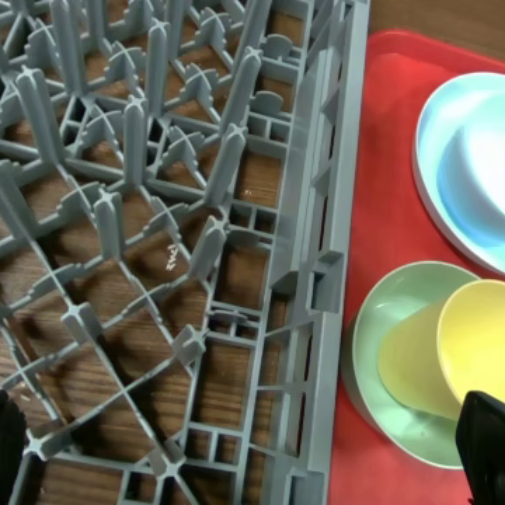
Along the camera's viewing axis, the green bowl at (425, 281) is 12 in out.
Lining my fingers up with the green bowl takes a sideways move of 5 in to the right.
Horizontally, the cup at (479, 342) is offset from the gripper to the right.
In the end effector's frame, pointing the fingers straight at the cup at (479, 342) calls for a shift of 6 in to the right and 4 in down.
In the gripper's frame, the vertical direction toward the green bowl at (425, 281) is down.
